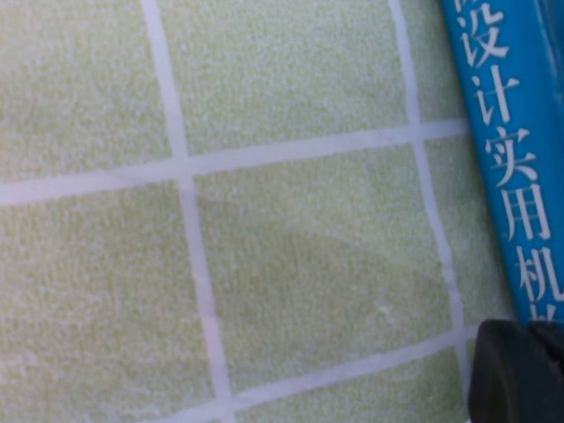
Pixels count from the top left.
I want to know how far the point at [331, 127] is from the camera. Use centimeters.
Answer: The point at [331, 127] sits about 11.5 cm away.
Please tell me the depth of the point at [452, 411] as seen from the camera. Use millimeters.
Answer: I'd estimate 120 mm.
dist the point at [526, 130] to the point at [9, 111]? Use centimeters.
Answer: My estimate is 8.3 cm.
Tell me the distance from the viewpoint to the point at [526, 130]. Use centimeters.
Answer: Roughly 10.8 cm.
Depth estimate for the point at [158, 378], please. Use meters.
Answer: I'd estimate 0.100 m.
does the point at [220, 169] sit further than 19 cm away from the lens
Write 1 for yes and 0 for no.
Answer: 0
